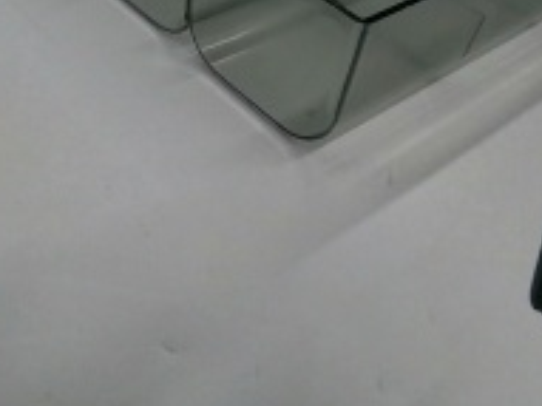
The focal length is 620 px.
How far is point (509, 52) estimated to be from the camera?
8.96 inches

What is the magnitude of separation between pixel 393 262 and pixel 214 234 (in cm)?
4.5

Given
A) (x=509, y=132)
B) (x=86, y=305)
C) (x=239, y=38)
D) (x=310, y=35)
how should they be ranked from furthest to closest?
1. (x=509, y=132)
2. (x=239, y=38)
3. (x=310, y=35)
4. (x=86, y=305)

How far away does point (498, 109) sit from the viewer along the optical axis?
206mm

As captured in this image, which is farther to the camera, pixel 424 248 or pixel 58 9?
pixel 58 9

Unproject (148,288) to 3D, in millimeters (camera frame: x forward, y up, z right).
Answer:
(140, -20, -29)

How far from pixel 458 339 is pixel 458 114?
81 mm

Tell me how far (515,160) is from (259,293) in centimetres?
9.3

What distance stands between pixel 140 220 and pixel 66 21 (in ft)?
0.29

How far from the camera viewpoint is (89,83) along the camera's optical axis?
0.18m

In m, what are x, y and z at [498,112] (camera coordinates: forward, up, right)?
(0.204, 0.028, 0.070)

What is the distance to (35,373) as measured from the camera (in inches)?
4.80

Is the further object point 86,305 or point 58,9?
point 58,9

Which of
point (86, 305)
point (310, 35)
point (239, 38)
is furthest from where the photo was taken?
point (239, 38)

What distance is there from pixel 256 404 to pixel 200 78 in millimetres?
105

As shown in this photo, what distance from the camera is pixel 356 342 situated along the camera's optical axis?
14.1 cm

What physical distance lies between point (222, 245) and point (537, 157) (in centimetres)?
10.2

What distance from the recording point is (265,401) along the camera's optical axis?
12.8 centimetres

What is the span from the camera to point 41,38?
192 millimetres

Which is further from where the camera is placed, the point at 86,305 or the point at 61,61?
the point at 61,61

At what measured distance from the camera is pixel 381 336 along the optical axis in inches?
5.64

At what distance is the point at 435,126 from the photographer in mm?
195

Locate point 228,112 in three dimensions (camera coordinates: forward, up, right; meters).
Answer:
(0.184, 0.027, -0.013)
